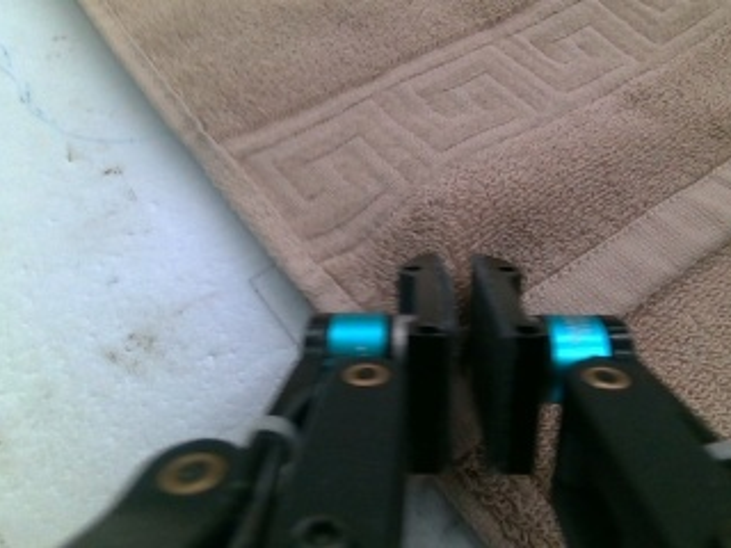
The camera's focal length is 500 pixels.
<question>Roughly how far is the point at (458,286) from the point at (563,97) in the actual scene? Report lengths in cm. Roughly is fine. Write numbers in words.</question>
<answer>nine centimetres</answer>
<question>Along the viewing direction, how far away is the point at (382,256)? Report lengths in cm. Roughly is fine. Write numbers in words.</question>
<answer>eleven centimetres</answer>
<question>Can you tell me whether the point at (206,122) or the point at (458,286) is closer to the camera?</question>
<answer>the point at (458,286)</answer>
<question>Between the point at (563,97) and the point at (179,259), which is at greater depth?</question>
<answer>the point at (563,97)</answer>
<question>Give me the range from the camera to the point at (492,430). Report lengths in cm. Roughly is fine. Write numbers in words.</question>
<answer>eight centimetres</answer>
